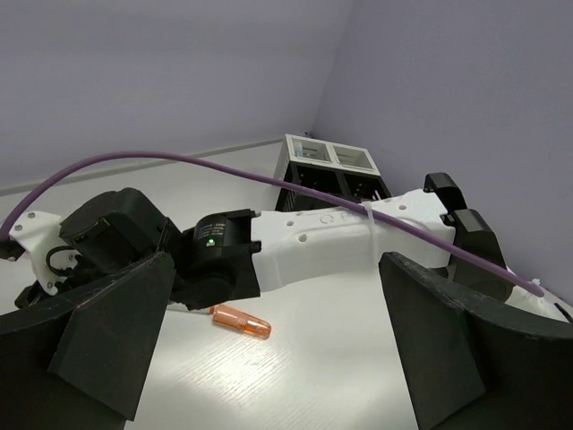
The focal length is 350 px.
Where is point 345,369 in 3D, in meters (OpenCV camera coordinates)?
(0.080, 0.212, 0.496)

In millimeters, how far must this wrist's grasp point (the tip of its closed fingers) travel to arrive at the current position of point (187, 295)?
186

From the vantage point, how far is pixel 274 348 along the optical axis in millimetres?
491

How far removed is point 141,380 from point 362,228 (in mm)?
223

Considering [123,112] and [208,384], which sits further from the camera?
[123,112]

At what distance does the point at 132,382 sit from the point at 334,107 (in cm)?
100.7

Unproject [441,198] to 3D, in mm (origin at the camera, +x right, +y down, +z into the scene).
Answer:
(149, -21, 340)

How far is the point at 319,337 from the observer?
525 mm

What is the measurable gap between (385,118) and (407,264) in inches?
34.26

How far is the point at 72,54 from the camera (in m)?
0.56

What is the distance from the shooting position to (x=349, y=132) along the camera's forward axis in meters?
1.01

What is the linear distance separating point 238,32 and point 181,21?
135mm

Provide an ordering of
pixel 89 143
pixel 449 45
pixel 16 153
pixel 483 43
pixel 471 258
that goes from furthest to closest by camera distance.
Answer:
pixel 449 45, pixel 483 43, pixel 89 143, pixel 16 153, pixel 471 258

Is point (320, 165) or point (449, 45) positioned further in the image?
point (449, 45)

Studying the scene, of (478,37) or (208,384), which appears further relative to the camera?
(478,37)

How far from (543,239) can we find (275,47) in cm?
73.1

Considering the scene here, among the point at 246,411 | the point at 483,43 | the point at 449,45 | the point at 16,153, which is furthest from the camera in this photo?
the point at 449,45

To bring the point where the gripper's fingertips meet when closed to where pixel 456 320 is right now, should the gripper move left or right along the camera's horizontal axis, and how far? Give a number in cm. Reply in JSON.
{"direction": "right", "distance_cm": 4.6}

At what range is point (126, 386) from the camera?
10.9 cm

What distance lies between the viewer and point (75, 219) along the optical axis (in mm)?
297

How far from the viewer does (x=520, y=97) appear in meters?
0.69

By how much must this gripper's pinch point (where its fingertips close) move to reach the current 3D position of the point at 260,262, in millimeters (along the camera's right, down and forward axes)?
(-18, 20, 155)

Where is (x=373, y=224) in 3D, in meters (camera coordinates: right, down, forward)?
(0.073, 0.004, 0.303)

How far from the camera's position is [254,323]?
0.50 m

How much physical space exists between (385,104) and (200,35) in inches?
19.01

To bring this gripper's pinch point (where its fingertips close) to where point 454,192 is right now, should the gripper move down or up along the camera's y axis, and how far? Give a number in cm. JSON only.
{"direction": "up", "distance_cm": 4.3}

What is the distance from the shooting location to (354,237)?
0.30 metres
